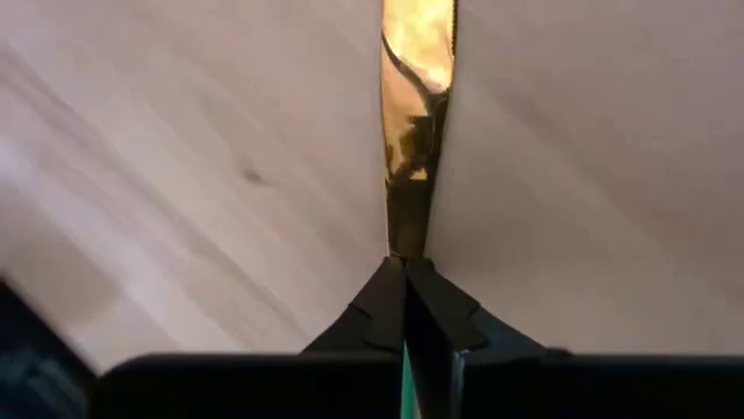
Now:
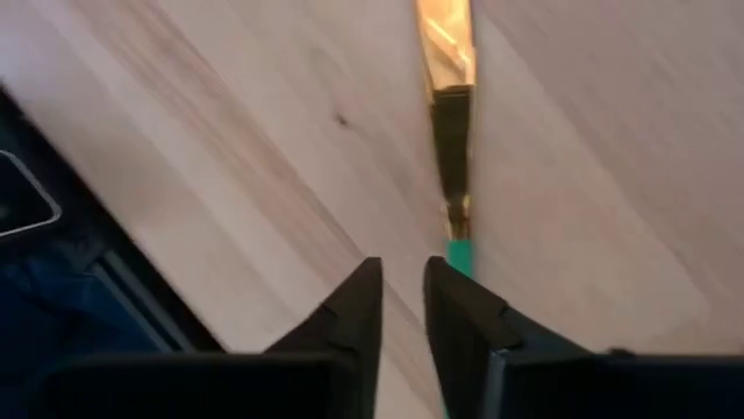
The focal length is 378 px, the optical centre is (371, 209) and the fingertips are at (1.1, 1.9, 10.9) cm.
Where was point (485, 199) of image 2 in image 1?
[445, 249]
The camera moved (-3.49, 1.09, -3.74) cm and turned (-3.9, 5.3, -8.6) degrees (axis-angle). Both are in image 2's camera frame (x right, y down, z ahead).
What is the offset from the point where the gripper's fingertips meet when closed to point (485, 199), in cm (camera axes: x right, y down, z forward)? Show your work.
In image 1: (445, 249)
Lens distortion: small
With the camera's turn undone = (445, 249) rotated by (3.9, -5.3, 8.6) degrees = (404, 231)
Shift in x = 404 - 485 = -81 px
Pixels from centre = 404 - 371 = 33 px
Depth = (focal length * move right - pixels from centre * move ahead) / shift = (378 * (-3.49) - 33 * (-3.74)) / (-81) = (-1319.22 - (-123.42)) / (-81) = -1195.8 / (-81) = 14.8 cm
Right of the camera = (x - centre x) * depth / focal length = (485 - 371) * 14.8 / 378 = 4.5 cm
Down from the camera = (y - centre y) * depth / focal length = (199 - 209) * 14.8 / 378 = -0.4 cm
Offset = (right, down, depth) - fingertips = (4.5, -0.4, 14.8) - (1.1, 1.9, 10.9) = (3.4, -2.3, 3.9) cm
Is that point where the fingertips would close? no
